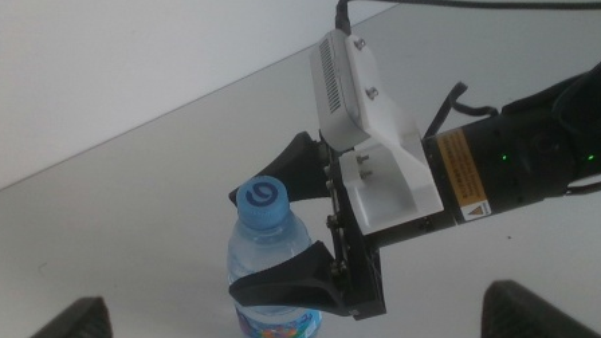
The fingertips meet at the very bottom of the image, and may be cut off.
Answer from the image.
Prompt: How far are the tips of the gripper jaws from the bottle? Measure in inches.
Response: About 10.2 in.

